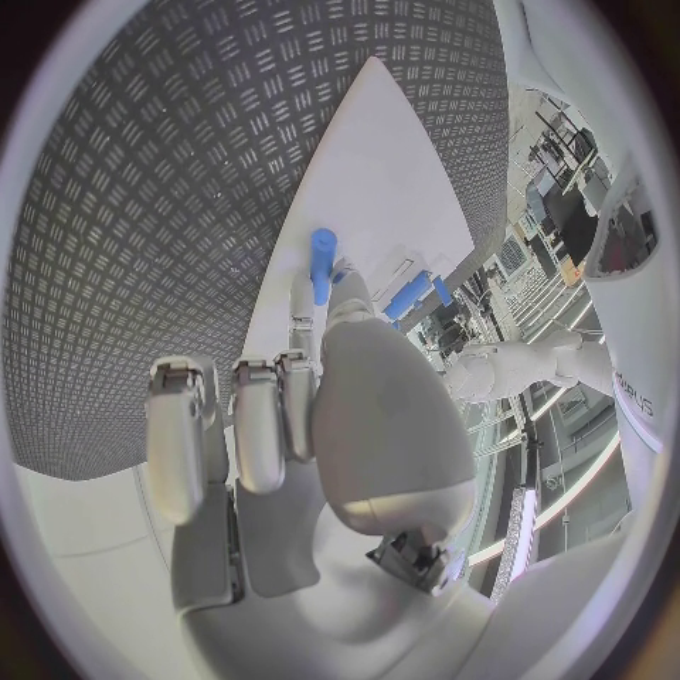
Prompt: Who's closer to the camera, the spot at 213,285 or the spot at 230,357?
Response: The spot at 213,285.

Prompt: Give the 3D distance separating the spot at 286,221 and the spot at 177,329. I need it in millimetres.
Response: 91 millimeters.

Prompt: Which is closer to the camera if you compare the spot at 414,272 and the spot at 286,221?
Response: The spot at 286,221.

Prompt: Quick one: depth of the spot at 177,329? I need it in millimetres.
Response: 102 millimeters.

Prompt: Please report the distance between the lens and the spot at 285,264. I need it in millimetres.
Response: 116 millimeters.

